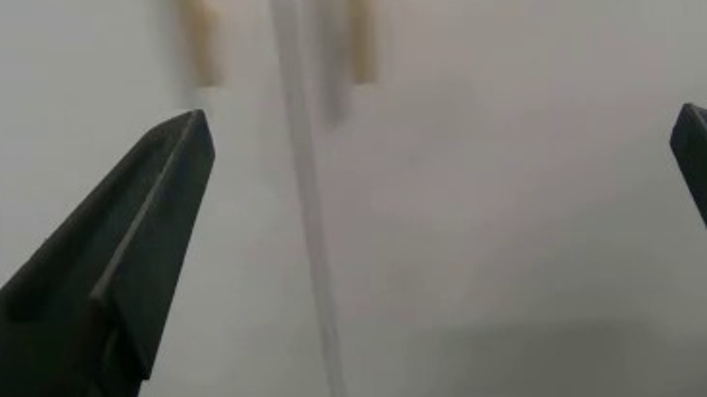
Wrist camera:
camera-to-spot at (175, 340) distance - 52.7 centimeters.
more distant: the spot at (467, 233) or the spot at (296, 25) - The spot at (467, 233).
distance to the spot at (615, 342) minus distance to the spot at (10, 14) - 19.4 centimeters.
